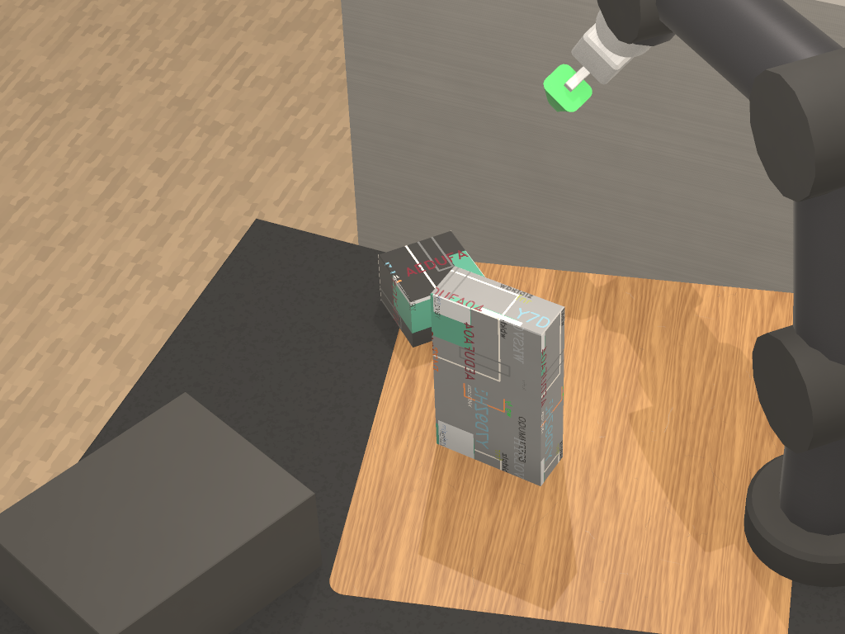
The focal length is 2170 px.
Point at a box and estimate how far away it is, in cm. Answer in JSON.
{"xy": [498, 374], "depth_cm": 167.0}
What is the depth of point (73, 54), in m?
3.683
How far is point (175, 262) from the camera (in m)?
3.284
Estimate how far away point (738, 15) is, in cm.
152.9
